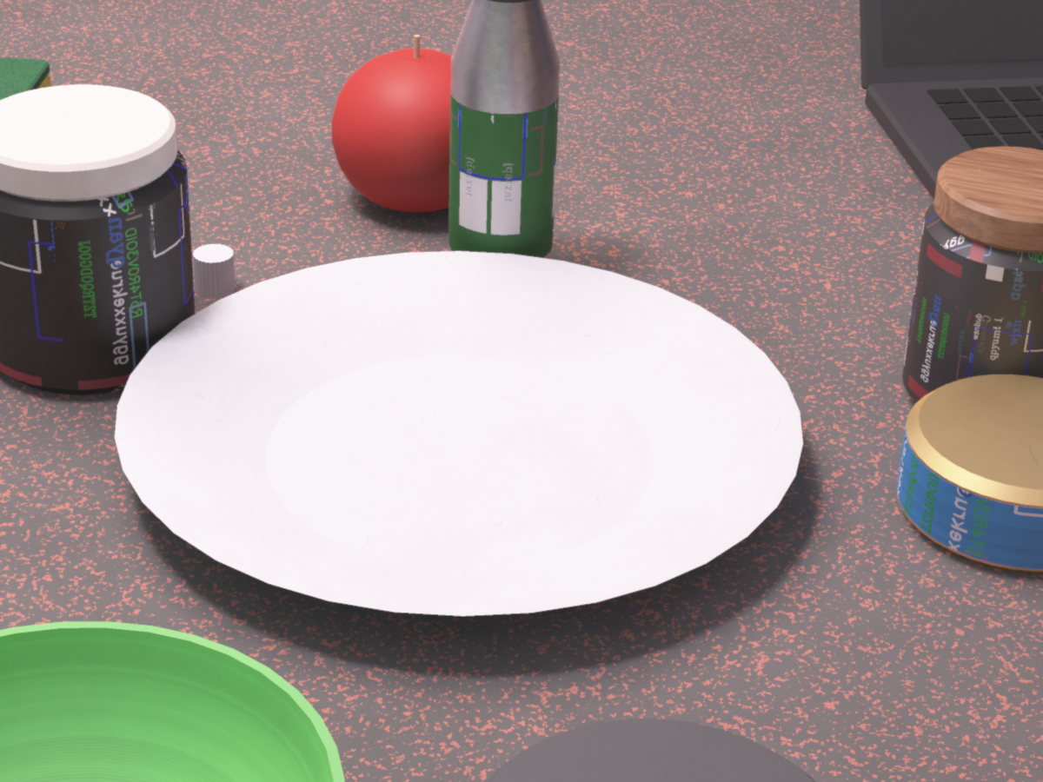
what depth is the plate at [458, 433] at
In mm, please. Leave out the unit.
=> 807
What is the depth value of the jar at [89, 235], in mm? Leave out the unit.
=> 789
How much larger is the depth of the spot at [586, 186] than that of the spot at [621, 336], in mm? Leave out the unit.
=> 146
Which is closer: the spot at [885, 35], the spot at [969, 421]?
=> spot at [969, 421]
how about the cap at [214, 271], is it farther than 530 mm from the camera
Yes or no?
=> Yes.
What is the direct line distance between the spot at [969, 421] and the spot at [586, 186], in mm? Leave out the unit.
=> 290
distance camera the spot at [321, 347]
In mm, please. Leave out the unit.
=> 849
